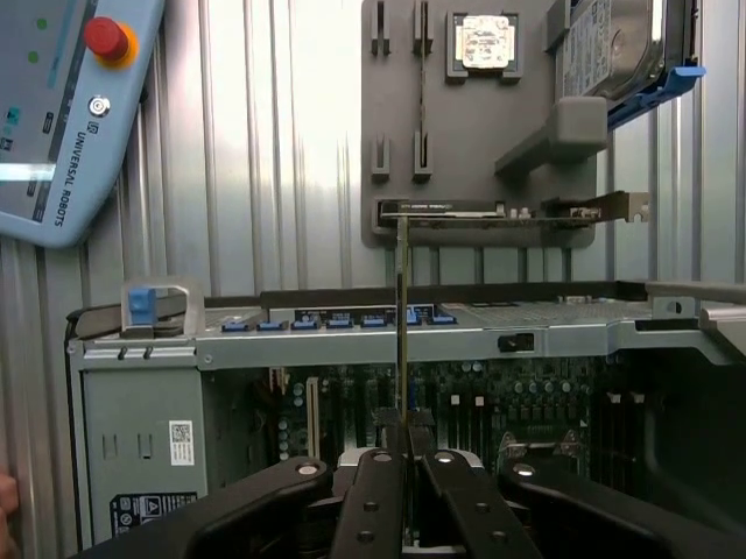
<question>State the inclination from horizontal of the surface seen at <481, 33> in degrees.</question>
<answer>1</answer>
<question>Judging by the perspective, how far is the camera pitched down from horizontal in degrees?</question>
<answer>88</answer>
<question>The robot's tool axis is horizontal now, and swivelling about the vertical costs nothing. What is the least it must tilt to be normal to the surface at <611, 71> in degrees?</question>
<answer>1</answer>
